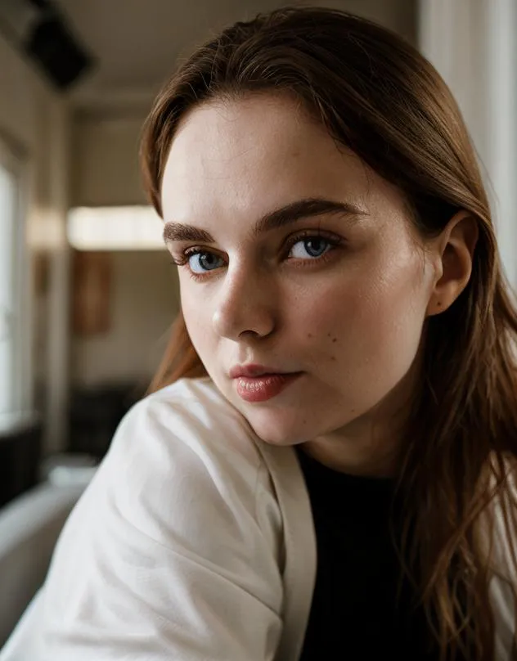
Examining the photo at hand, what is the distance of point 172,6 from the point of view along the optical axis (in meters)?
3.24

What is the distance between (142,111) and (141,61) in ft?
1.58

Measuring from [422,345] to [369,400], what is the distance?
0.59 feet

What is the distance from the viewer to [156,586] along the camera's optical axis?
1.85ft

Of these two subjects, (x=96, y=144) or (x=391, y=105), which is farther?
(x=96, y=144)

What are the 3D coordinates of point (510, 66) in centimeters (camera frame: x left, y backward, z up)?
(-52, -128, 55)

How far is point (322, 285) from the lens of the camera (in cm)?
57

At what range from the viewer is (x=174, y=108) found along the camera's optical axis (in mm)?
678

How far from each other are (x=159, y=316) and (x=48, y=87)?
163 cm

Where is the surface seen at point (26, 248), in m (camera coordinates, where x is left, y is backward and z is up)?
(1.36, -3.61, 0.48)

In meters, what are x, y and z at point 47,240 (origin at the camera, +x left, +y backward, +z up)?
(1.36, -3.98, 0.58)

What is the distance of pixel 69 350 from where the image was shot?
4340 millimetres

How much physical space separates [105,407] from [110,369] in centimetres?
58

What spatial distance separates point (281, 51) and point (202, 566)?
501 mm

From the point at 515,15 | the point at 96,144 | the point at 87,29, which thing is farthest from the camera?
the point at 96,144

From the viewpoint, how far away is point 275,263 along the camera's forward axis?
0.59 metres

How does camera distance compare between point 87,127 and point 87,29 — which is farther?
point 87,127

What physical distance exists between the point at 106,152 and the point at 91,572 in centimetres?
412

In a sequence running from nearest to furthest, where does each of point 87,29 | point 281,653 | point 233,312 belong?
1. point 233,312
2. point 281,653
3. point 87,29

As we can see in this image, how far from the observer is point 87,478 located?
2.23m

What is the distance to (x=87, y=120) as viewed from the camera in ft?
14.2

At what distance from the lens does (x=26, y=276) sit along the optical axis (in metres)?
3.63

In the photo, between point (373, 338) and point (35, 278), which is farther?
point (35, 278)
